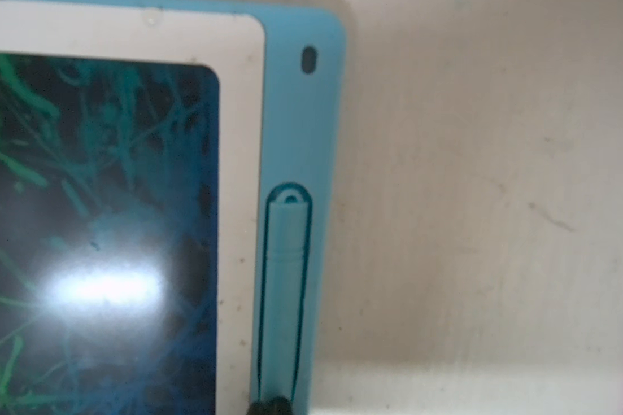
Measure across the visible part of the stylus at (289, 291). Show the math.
Physical size: about 1.1 cm
Opposite edges: (261, 290), (305, 293)
Size in the image = sqrt((305 - 261)^2 + (293 - 290)^2) = 44 px
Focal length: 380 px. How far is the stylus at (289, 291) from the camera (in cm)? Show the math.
Depth = focal length * physical size / size in the image = 380 * 1.1 / 44 = 9.5 cm
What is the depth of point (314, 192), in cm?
8.5
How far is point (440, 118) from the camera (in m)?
0.082
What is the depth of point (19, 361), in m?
0.093
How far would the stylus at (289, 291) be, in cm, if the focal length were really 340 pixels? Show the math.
Depth = focal length * physical size / size in the image = 340 * 1.1 / 44 = 8.5 cm
